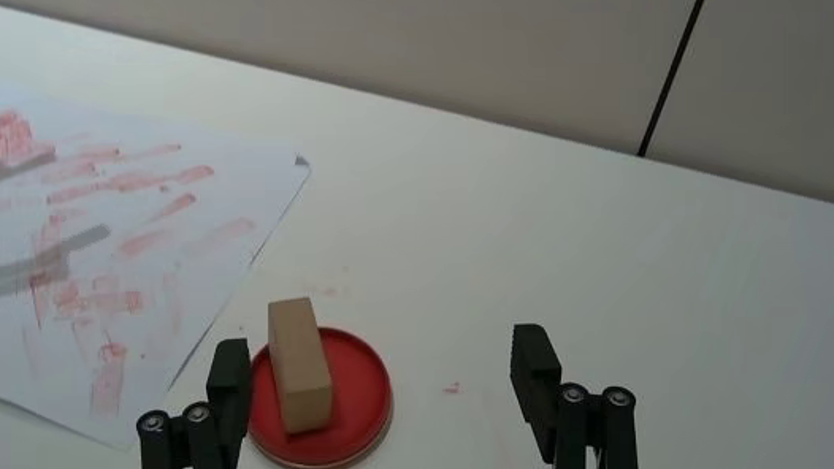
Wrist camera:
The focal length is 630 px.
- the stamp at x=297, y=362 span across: 2.1 centimetres
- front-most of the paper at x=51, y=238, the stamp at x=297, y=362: the stamp
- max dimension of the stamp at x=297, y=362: 5.2 centimetres
